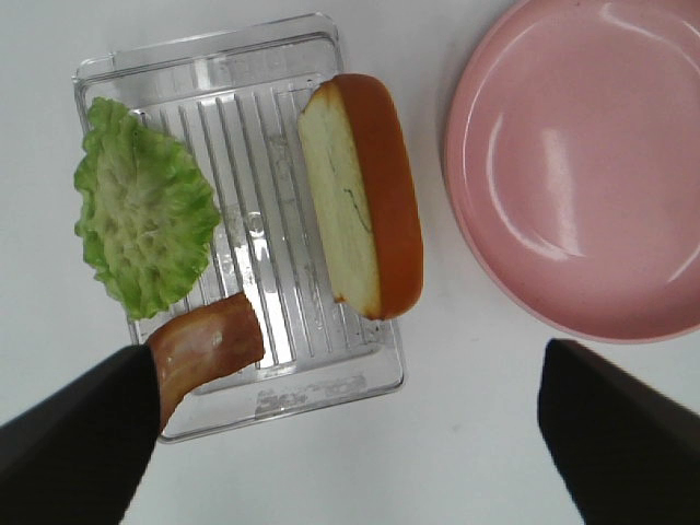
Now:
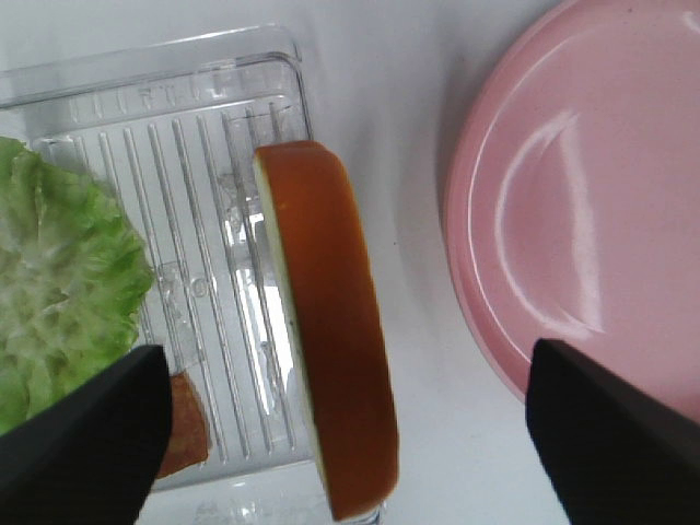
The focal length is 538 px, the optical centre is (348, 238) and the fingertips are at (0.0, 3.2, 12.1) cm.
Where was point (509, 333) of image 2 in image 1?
[501, 251]
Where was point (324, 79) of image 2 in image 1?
[350, 63]
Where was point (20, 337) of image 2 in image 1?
[130, 249]
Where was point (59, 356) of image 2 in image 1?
[155, 269]
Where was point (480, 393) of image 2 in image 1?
[481, 303]
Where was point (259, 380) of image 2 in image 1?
[303, 295]
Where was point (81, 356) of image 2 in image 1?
[168, 272]
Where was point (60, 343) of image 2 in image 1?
[154, 261]
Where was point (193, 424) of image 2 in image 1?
[252, 331]
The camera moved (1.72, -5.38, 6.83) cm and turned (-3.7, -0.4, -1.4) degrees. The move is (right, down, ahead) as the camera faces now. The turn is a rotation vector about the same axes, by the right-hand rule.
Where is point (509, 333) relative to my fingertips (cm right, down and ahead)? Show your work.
Same point in image 1: (501, 251)
Lens distortion: small
With the camera's turn undone = (501, 251) rotated by (3.7, 0.4, 1.4) degrees = (505, 220)
Shift in y = 220 − 333 = -113 px
Pixels from centre = 220 − 238 = -18 px
Depth = (focal length × move down − pixels from centre × move ahead) / shift = (538 × (-5.38) − (-18) × 6.83) / (-113) = (-2894.44 − (-122.94)) / (-113) = -2771.5 / (-113) = 24.5 cm
Right of the camera = (x − centre x) × depth / focal length = (509 − 348) × 24.5 / 538 = 7.3 cm
Down from the camera = (y − centre y) × depth / focal length = (333 − 238) × 24.5 / 538 = 4.3 cm
From the fingertips = (right, down, depth) − fingertips = (7.3, 4.3, 24.5) − (0.0, 3.2, 12.1) = (7.3, 1.1, 12.4) cm
Between the fingers? no
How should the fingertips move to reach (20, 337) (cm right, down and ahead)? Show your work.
Same point in image 1: (130, 249)
Lens distortion: small
With the camera's turn undone = (130, 249) rotated by (3.7, 0.4, 1.4) degrees = (134, 209)
Shift in y = 209 − 337 = -128 px
Pixels from centre = 209 − 238 = -29 px
Depth = (focal length × move down − pixels from centre × move ahead) / shift = (538 × (-5.38) − (-29) × 6.83) / (-128) = (-2894.44 − (-198.07)) / (-128) = -2696.37 / (-128) = 21.1 cm
Right of the camera ≈ -12.7 cm
Down from the camera ≈ 3.8 cm
From the fingertips = (right, down, depth) − fingertips = (-12.7, 3.8, 21.1) − (0.0, 3.2, 12.1) = (-12.7, 0.6, 9.0) cm
Between the fingers? no
